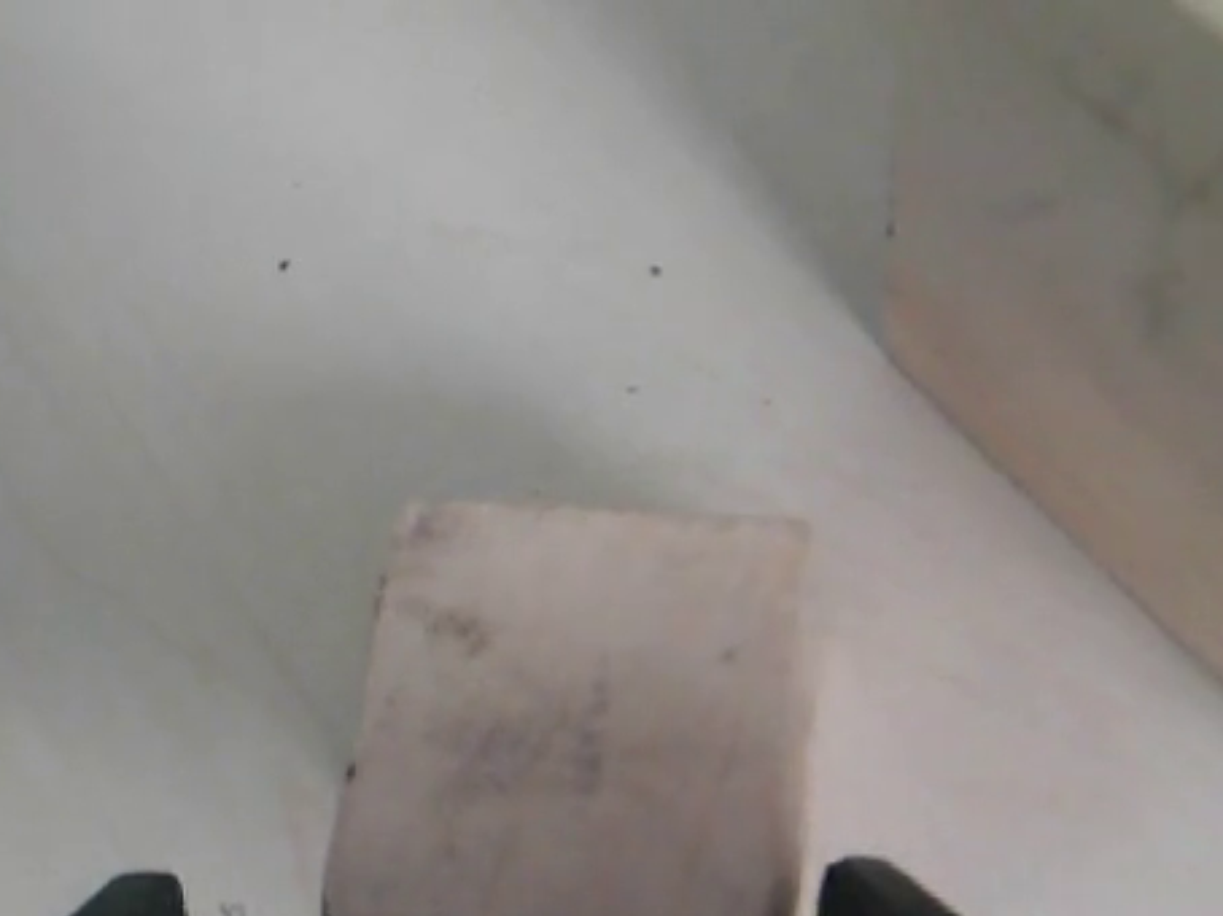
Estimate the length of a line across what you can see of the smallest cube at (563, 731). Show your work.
True size ~ 3.8 cm
Opposite edges: (365, 707), (804, 760)
Size in the image = sqrt((804 - 365)**2 + (760 - 707)**2) = 442 px
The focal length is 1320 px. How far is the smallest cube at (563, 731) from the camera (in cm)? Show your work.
Depth = focal length * true size / size in the image = 1320 * 3.8 / 442 = 11.3 cm
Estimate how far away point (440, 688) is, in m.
0.118
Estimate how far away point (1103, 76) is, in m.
0.085
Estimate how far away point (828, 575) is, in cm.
15.2
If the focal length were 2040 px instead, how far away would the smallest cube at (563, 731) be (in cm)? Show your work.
Depth = focal length * true size / size in the image = 2040 * 3.8 / 442 = 17.5 cm
